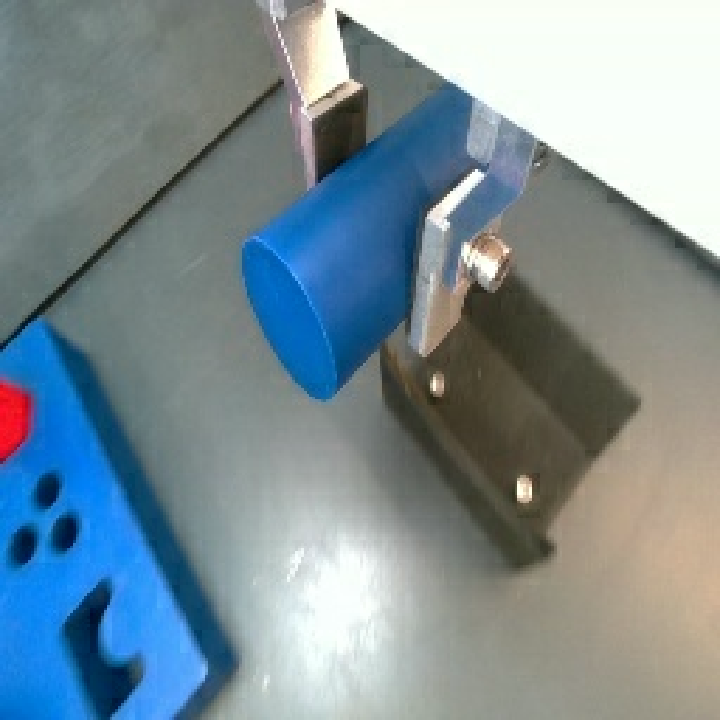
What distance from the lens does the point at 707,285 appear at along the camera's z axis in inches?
12.45

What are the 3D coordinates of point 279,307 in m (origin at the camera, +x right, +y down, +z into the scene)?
(-0.020, -0.012, 0.126)

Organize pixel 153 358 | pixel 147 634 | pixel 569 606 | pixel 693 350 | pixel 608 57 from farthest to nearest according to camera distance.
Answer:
pixel 153 358 → pixel 693 350 → pixel 569 606 → pixel 147 634 → pixel 608 57

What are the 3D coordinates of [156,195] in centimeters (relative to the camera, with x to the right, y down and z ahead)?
(-18.0, -11.6, 40.3)

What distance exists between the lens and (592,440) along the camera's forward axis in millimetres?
282

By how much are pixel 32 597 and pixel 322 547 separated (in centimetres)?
17.2

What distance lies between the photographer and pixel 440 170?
136 mm

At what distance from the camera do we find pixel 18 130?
0.34 metres

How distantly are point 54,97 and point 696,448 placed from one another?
1.672ft

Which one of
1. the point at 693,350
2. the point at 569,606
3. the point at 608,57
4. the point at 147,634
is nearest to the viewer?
the point at 608,57

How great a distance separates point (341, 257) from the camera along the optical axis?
0.381 feet

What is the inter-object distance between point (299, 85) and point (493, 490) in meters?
0.18

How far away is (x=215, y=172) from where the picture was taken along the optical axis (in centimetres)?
40.4

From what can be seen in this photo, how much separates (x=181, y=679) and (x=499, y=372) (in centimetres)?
24.1

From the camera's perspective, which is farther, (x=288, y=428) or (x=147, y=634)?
(x=288, y=428)

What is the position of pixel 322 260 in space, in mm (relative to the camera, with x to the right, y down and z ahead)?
(-8, -20, 114)

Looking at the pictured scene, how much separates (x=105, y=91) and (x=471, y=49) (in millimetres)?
388

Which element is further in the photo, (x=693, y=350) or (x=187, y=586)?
(x=693, y=350)

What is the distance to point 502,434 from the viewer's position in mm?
295

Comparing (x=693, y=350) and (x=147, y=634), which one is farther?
(x=693, y=350)

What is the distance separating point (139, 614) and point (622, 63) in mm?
279

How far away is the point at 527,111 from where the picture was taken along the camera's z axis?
73mm

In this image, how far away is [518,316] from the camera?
0.978ft
